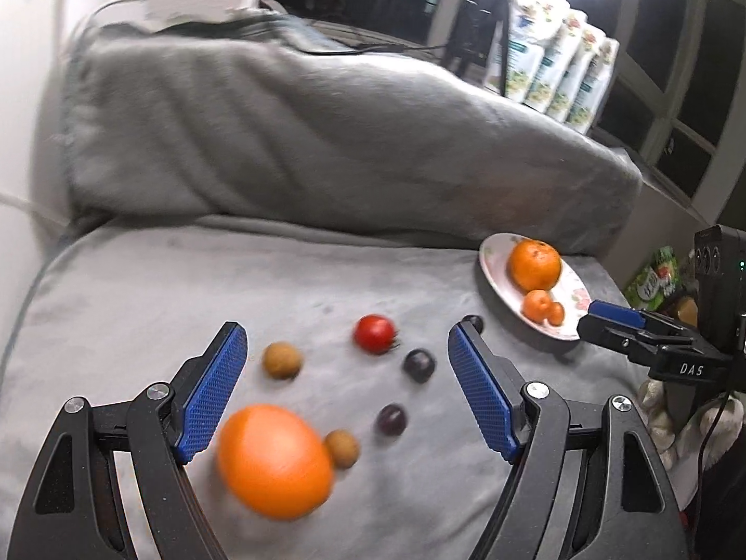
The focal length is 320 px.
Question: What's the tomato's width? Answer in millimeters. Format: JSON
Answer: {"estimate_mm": 37}

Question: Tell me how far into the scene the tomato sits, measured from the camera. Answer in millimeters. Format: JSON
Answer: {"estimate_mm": 251}

